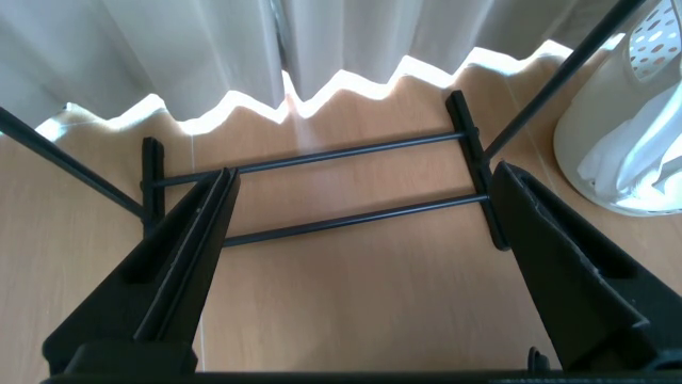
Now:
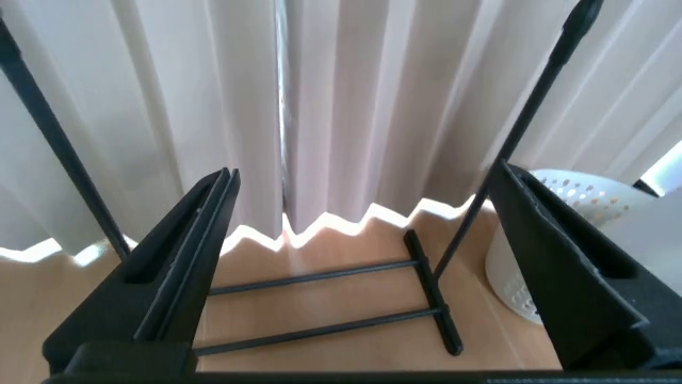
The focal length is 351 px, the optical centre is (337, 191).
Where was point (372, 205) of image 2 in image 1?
[404, 58]
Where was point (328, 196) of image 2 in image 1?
[344, 50]
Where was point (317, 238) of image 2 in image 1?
[331, 104]
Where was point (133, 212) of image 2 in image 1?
[77, 74]
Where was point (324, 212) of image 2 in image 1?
[339, 70]
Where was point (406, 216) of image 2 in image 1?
[451, 72]
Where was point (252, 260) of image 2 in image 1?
[248, 135]
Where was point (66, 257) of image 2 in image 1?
hidden
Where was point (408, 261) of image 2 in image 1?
[451, 134]
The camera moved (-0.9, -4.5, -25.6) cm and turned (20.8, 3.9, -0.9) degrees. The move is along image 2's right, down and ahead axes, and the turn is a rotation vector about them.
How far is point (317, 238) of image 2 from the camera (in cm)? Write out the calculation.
Match in image 1: (331, 104)
Lens distortion: small
Corrected for the turn = (331, 104) rotated by (-20.8, -3.9, 0.9) degrees = (308, 233)
Parallax in x = 308 − 317 = -9 px, too small to triangulate
Depth ≈ 117.1 cm
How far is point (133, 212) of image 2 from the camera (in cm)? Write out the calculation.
Match in image 1: (77, 74)
Lens distortion: small
Corrected for the turn = (77, 74) rotated by (-20.8, -3.9, 0.9) degrees = (55, 199)
Parallax in x = 55 − 133 = -78 px
Pixels from centre = 55 − 337 = -282 px
Depth = (focal length × move right − pixels from centre × move ahead) / parallax = (351 × (-0.9) − (-282) × (-25.6)) / (-78) = (-315.9 − 7219.2) / (-78) = -7535.1 / (-78) = 96.6 cm
